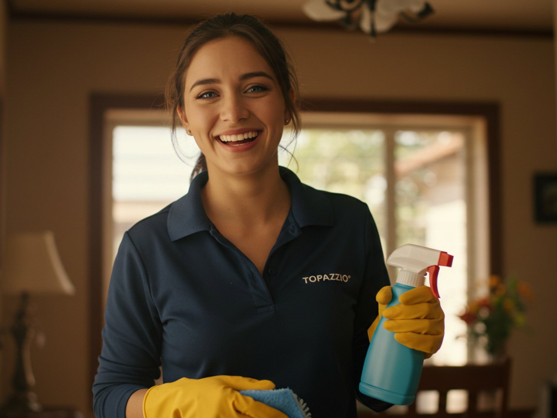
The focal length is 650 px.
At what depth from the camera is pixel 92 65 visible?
4159mm

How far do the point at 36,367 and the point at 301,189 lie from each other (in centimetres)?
336

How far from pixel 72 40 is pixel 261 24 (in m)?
3.30

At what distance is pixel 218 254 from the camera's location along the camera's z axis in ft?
3.67

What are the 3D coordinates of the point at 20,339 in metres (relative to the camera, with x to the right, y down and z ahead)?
(-1.26, 0.64, 3.21)

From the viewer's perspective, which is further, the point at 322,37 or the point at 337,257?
the point at 322,37

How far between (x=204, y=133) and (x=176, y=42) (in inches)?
129

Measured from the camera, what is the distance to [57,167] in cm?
410

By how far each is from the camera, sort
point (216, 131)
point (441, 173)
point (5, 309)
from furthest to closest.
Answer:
point (441, 173) > point (5, 309) > point (216, 131)

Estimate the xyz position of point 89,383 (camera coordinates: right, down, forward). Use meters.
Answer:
(-1.17, 1.08, 4.06)

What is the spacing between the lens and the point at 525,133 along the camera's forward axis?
14.8 feet

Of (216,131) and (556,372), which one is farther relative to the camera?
(556,372)

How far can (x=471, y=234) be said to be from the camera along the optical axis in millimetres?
4616

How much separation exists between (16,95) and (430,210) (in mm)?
2860

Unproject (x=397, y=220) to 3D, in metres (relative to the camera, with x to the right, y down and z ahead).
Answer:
(0.84, 0.08, 4.57)

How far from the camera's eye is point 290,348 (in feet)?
3.47

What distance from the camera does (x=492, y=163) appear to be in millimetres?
4446

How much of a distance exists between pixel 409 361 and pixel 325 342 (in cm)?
14

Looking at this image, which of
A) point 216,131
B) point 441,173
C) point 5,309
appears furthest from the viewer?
point 441,173

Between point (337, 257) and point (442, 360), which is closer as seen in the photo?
point (337, 257)

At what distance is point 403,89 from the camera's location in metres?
4.41

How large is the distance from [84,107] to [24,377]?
5.75ft

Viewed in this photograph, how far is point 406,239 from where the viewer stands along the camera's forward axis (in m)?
4.61
